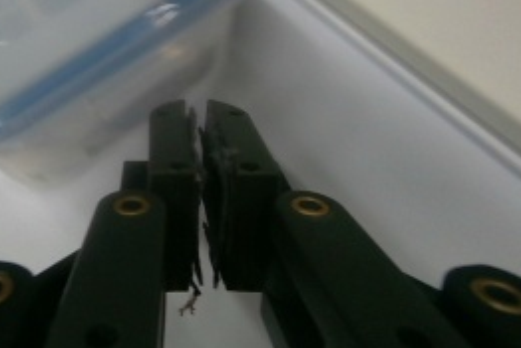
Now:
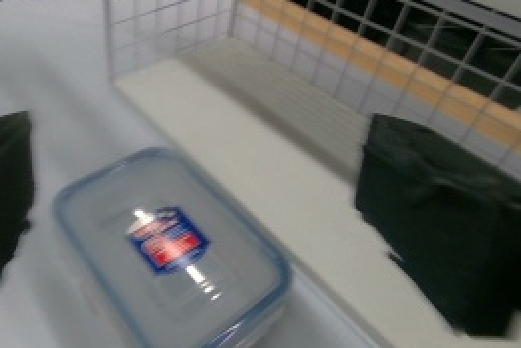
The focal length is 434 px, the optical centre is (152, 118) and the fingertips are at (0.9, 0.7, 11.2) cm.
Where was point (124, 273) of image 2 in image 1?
out of view
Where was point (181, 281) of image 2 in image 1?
out of view
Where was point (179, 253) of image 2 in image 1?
out of view
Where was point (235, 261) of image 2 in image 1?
out of view
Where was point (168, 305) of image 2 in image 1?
out of view
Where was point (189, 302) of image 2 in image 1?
[22, 7]
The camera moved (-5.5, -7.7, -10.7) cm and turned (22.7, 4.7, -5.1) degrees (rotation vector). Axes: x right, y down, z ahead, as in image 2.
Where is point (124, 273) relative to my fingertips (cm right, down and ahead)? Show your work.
Same point in image 1: out of view, so can't triangulate
Estimated depth ≈ 21.7 cm
Right of the camera = (x − centre x) × depth / focal length = (124 − 152) × 21.7 / 434 = -1.4 cm
Down from the camera = (y − centre y) × depth / focal length = (273 − 118) × 21.7 / 434 = 7.8 cm
From the fingertips = (right, down, depth) − fingertips = (-1.4, 7.8, 21.7) − (0.9, 0.7, 11.2) = (-2.3, 7.1, 10.5) cm
Between the fingers? no
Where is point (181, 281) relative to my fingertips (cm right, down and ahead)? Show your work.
Same point in image 1: out of view, so can't triangulate
Estimated depth ≈ 21.5 cm
Right of the camera = (x − centre x) × depth / focal length = (181 − 152) × 21.5 / 434 = 1.4 cm
Down from the camera = (y − centre y) × depth / focal length = (281 − 118) × 21.5 / 434 = 8.1 cm
From the fingertips = (right, down, depth) − fingertips = (1.4, 8.1, 21.5) − (0.9, 0.7, 11.2) = (0.5, 7.4, 10.3) cm
Between the fingers? no
